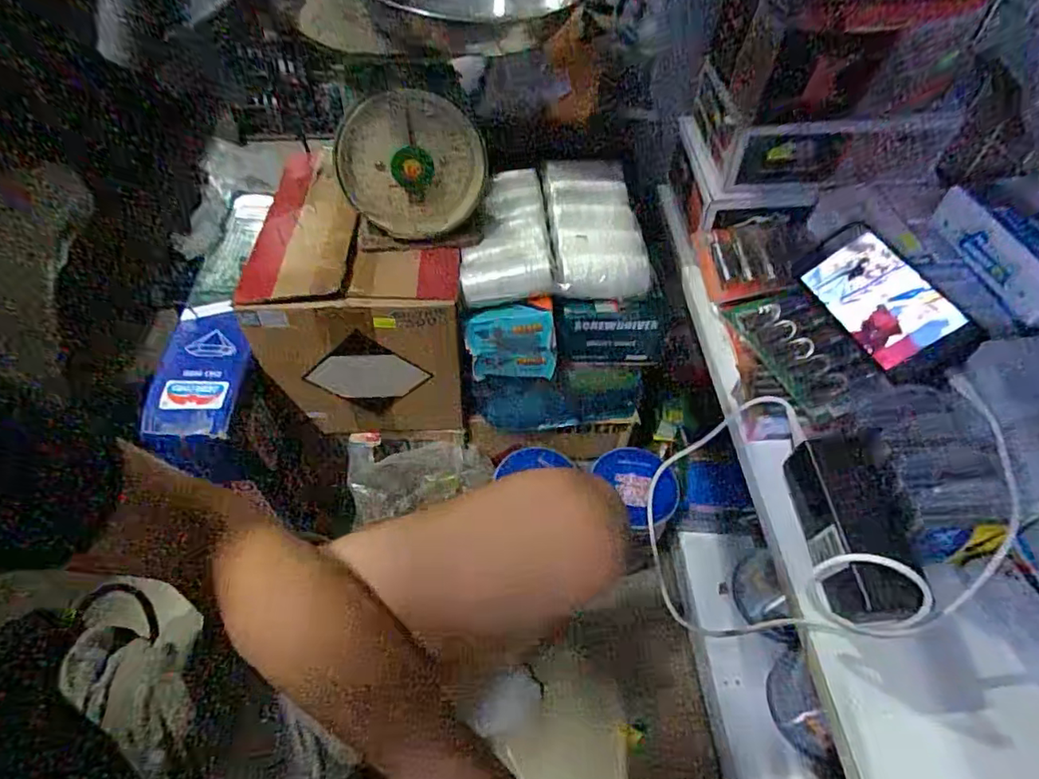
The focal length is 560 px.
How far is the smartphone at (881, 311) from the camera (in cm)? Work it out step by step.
Edge pixels: (823, 242), (949, 366)
Physical span parallel to the image plane ≈ 15.8 cm
Span in pixels = √((949 - 823)² + (366 - 242)²) = 177 px
Distance from the camera = focal length · physical span / span in pixels = 560 · 15.8 / 177 = 50.0 cm
